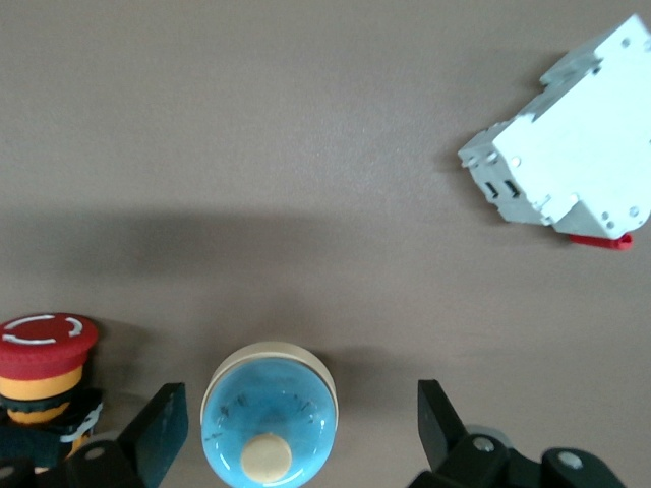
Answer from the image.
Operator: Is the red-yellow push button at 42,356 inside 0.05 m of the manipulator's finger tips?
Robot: no
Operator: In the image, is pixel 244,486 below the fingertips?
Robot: yes
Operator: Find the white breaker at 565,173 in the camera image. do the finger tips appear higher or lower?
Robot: lower
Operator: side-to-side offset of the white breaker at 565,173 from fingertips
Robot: right: 10.4 cm
